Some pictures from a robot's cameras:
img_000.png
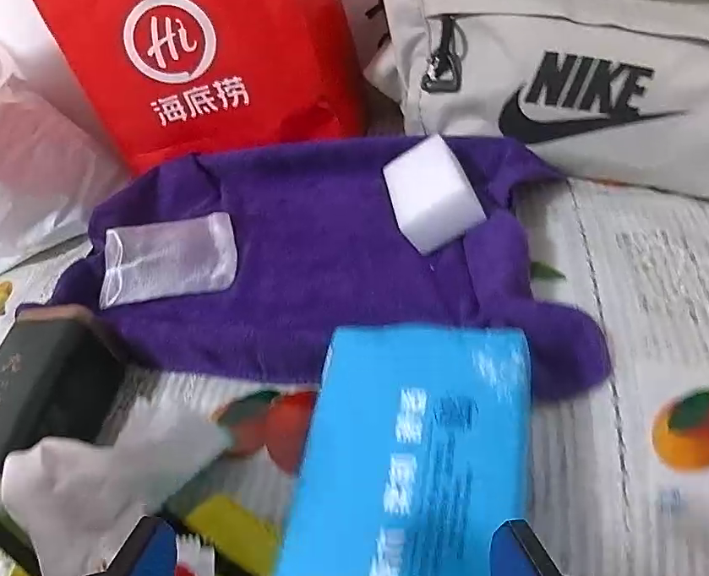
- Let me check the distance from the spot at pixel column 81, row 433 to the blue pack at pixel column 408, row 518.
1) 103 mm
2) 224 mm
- 2) 224 mm
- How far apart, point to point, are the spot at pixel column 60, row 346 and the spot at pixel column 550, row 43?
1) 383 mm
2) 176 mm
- 1) 383 mm
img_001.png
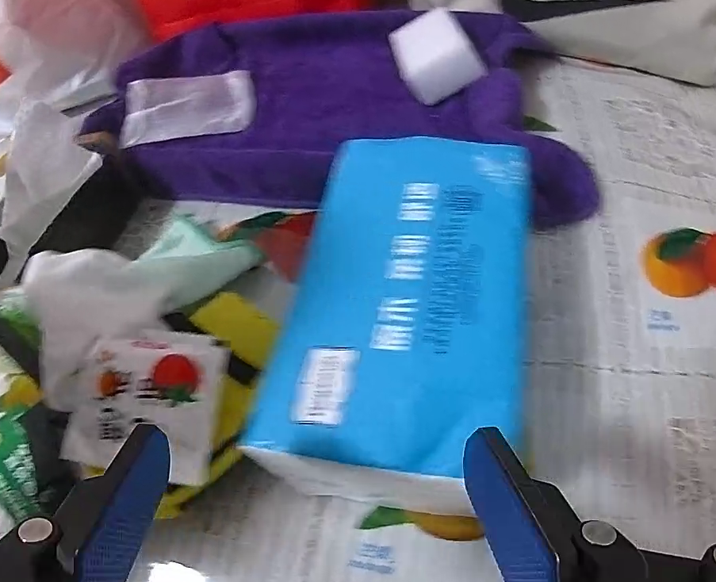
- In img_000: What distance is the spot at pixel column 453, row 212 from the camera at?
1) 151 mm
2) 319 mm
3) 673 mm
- 2) 319 mm
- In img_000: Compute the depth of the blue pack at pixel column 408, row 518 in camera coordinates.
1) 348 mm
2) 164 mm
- 2) 164 mm
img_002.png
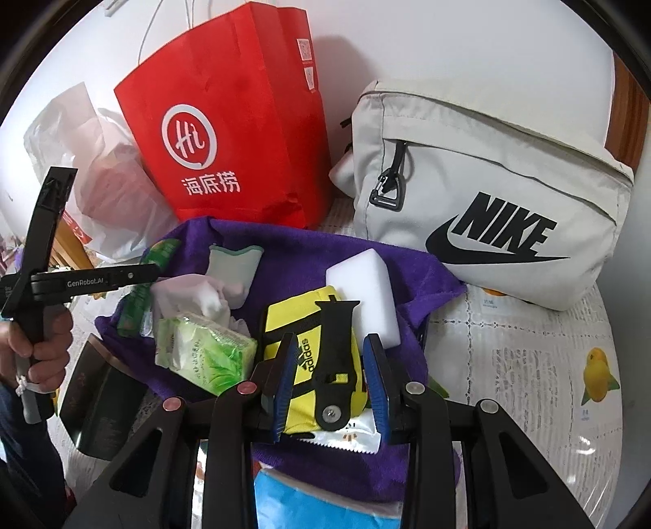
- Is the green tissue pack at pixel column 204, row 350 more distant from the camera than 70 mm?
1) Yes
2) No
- 1) Yes
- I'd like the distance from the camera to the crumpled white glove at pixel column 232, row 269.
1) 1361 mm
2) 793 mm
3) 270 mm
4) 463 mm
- 3) 270 mm
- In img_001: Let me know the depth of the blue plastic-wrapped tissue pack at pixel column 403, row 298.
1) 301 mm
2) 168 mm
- 2) 168 mm
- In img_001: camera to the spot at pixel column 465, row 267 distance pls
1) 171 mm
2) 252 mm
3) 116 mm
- 1) 171 mm
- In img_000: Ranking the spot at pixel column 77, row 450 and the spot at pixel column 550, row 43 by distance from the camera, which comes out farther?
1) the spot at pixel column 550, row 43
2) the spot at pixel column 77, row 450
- 1) the spot at pixel column 550, row 43
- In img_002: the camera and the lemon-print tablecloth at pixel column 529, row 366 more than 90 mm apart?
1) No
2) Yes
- 2) Yes
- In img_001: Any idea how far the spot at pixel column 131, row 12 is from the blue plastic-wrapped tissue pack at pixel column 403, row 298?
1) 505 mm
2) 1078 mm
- 1) 505 mm
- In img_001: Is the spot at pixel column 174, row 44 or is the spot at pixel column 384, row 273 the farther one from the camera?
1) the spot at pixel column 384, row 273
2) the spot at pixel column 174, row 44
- 2) the spot at pixel column 174, row 44
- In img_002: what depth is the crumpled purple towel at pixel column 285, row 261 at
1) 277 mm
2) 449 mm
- 1) 277 mm
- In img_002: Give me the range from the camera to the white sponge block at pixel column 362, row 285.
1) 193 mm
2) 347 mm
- 1) 193 mm
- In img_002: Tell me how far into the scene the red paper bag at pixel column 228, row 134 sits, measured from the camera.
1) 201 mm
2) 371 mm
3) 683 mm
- 1) 201 mm
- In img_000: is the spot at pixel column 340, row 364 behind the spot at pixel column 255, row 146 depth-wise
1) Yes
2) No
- 2) No
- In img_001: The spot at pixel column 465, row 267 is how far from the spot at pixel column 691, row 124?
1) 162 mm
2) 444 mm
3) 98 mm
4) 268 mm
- 4) 268 mm
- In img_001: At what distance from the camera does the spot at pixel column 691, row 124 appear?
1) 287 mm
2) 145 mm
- 1) 287 mm
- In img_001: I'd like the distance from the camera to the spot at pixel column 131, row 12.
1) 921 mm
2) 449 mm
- 2) 449 mm
